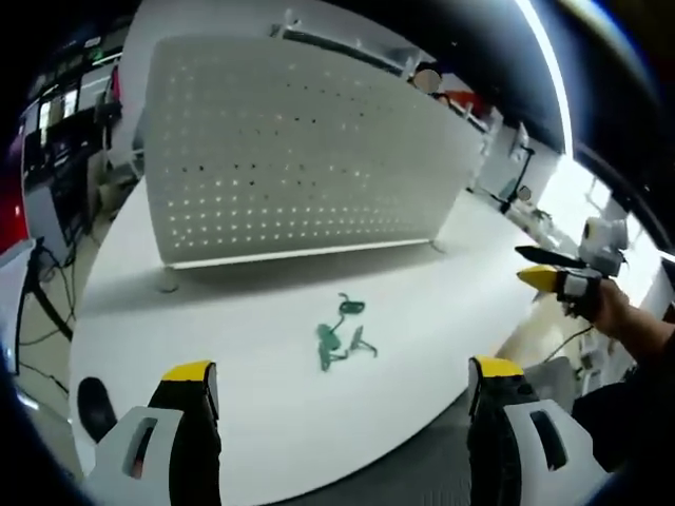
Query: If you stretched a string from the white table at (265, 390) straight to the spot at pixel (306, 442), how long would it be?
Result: Just about 8.1 centimeters.
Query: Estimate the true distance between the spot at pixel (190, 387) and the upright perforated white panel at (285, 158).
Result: The distance is about 31.2 centimeters.
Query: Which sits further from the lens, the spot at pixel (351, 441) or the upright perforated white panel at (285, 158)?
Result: The upright perforated white panel at (285, 158), I'd say.
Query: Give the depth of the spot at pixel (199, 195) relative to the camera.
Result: I'd say 27.2 centimeters.
